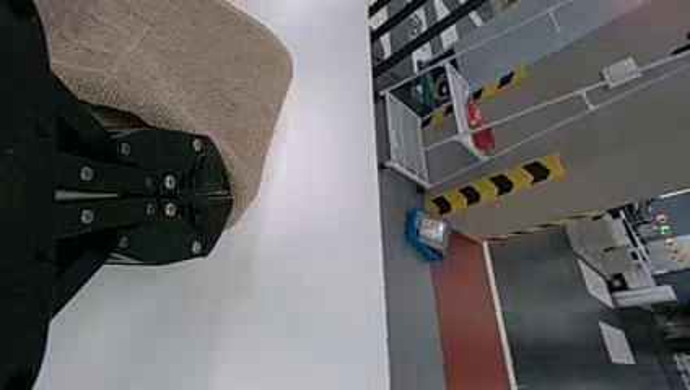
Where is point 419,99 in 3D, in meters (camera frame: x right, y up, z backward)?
(0.507, 0.692, -2.604)

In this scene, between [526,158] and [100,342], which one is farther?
[526,158]

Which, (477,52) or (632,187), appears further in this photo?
(477,52)

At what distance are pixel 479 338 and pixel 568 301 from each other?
8.795 ft

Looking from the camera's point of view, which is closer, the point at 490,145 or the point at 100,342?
the point at 100,342

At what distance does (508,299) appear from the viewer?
2861 millimetres

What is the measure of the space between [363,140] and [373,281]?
0.564ft

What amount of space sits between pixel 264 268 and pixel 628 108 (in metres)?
1.929

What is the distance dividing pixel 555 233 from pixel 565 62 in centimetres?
378.2

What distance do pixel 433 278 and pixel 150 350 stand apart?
205.6 centimetres

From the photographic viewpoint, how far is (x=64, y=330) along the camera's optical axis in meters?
0.175

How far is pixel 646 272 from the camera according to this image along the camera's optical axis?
686.5 cm

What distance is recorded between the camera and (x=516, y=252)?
342.7 centimetres

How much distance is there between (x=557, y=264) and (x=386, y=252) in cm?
364.9

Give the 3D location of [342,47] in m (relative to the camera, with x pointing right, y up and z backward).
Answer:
(-0.010, 0.195, -0.470)

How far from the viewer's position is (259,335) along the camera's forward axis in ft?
0.823

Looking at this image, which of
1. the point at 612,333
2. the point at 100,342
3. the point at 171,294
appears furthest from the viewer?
the point at 612,333

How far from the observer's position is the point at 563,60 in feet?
6.227

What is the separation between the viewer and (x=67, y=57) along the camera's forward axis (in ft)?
0.653

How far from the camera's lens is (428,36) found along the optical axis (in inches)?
79.48

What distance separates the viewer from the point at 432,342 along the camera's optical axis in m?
1.896

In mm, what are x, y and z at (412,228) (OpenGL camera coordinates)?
(346, -194, -1970)

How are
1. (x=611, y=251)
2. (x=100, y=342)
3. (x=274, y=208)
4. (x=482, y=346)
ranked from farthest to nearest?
(x=611, y=251), (x=482, y=346), (x=274, y=208), (x=100, y=342)
